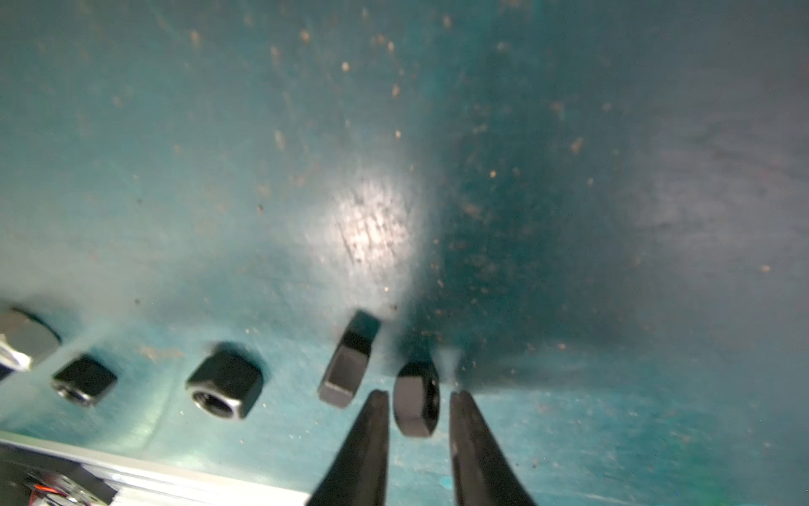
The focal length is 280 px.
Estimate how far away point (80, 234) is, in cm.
9.6
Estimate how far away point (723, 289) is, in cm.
6.3
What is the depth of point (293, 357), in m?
0.108
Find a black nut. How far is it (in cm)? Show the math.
Pixel: (416, 404)
Edge pixels: (392, 399), (440, 399)
Apparent size = 440 - 392 = 48 px
Physical size ~ 1.5 cm
Distance = focal length * physical size / apparent size = 280 * 1.5 / 48 = 8.8 cm
